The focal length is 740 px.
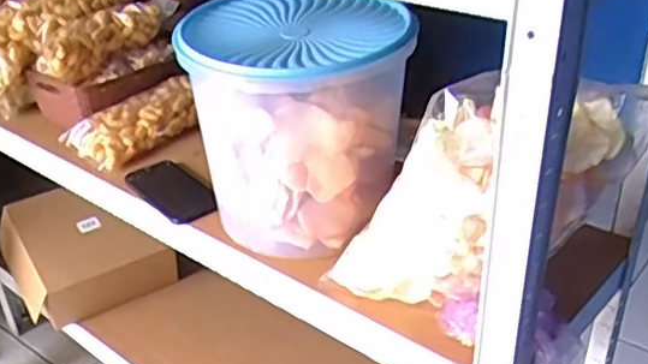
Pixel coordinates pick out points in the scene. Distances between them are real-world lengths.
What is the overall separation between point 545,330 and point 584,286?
0.773 feet

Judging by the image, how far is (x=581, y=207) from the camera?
2.062 ft

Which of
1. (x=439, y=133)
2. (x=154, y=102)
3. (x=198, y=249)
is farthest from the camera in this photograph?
(x=154, y=102)

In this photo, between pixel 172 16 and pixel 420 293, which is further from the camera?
pixel 172 16

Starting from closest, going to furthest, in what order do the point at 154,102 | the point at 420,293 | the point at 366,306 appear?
1. the point at 420,293
2. the point at 366,306
3. the point at 154,102

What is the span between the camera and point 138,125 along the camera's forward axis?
1086mm

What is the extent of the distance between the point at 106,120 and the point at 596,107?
73.2cm

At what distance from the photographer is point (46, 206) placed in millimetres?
1352

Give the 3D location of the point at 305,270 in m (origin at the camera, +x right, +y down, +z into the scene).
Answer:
(-0.021, 0.100, 0.830)

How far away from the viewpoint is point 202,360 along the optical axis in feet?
4.007

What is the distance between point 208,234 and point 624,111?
0.496 metres

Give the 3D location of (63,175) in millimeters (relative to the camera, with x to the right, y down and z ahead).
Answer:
(-392, -9, 1086)

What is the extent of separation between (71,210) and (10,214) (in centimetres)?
12.7

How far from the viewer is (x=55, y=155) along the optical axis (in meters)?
1.098

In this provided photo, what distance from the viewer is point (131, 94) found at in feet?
3.784

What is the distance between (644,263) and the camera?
184.6cm

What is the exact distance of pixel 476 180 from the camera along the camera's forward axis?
60.6 cm

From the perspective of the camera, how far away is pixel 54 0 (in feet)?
3.897

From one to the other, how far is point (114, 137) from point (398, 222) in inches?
21.43

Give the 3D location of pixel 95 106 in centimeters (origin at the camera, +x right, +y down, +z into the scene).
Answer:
(-35.3, -11.7, 112.4)

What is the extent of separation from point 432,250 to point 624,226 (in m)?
0.331

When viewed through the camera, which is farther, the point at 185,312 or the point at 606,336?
the point at 185,312

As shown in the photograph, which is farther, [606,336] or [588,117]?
[606,336]
